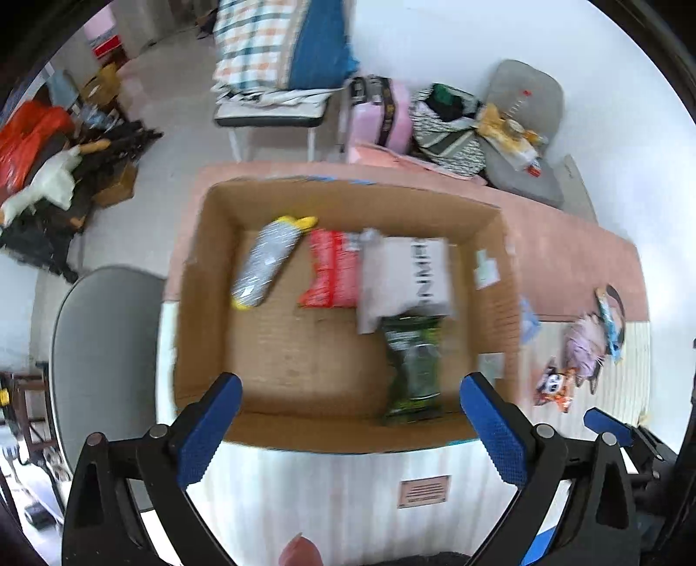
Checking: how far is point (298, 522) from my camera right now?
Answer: Around 26 cm
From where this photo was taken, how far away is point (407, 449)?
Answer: Around 19 cm
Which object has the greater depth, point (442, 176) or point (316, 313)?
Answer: Point (442, 176)
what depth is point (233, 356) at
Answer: Around 30 cm
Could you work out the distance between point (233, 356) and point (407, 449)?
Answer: Around 23 cm
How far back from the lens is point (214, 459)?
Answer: Around 27 cm
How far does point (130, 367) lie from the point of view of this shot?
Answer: Around 28 cm
